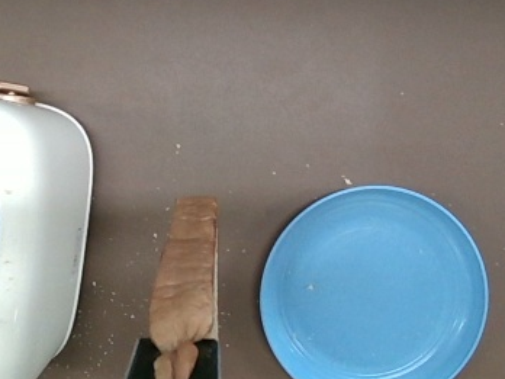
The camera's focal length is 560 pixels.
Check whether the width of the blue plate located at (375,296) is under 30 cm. yes
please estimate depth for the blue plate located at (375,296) about 506 mm
